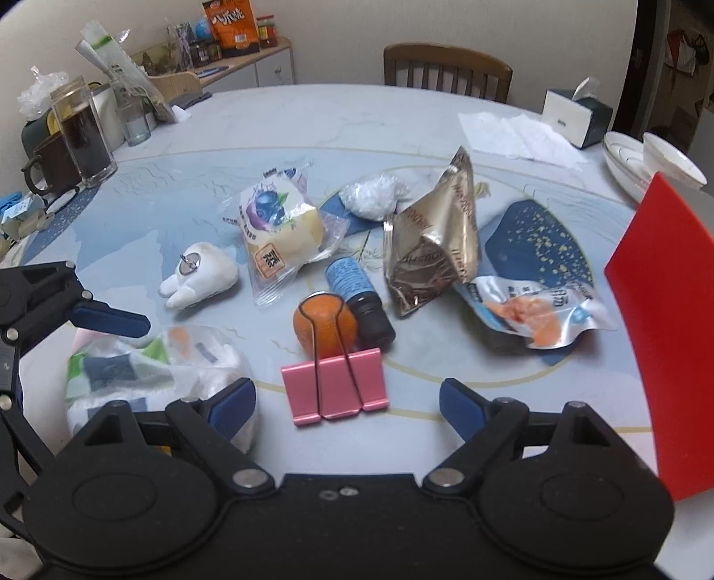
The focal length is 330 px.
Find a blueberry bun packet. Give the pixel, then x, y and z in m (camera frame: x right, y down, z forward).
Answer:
(279, 232), at (-0.046, -0.052, 0.217)

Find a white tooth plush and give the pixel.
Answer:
(199, 275)

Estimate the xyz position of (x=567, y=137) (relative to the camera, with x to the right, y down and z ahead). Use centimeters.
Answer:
(35.6, -28.2, 40.6)

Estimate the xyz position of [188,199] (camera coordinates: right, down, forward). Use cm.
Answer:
(-17.1, -11.8, 31.6)

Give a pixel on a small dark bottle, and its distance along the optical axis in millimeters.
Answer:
(359, 297), 196 millimeters

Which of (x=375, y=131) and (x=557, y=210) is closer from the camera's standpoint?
(x=557, y=210)

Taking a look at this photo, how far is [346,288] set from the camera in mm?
203

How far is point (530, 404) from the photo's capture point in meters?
0.172

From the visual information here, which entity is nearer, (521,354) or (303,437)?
(303,437)

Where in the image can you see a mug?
(49, 167)

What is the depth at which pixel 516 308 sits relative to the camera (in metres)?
0.197

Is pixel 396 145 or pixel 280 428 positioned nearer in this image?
pixel 280 428

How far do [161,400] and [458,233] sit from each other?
177 millimetres

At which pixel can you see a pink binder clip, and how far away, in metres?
(335, 386), 0.167 metres

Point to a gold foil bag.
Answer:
(440, 237)

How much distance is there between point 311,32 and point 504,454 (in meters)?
1.383

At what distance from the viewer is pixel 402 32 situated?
2.873 feet

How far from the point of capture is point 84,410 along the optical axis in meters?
0.120

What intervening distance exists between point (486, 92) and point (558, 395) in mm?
1167

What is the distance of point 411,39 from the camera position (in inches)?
35.15

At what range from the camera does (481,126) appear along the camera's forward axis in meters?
0.413

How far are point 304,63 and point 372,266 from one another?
1238 mm

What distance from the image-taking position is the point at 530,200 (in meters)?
0.300
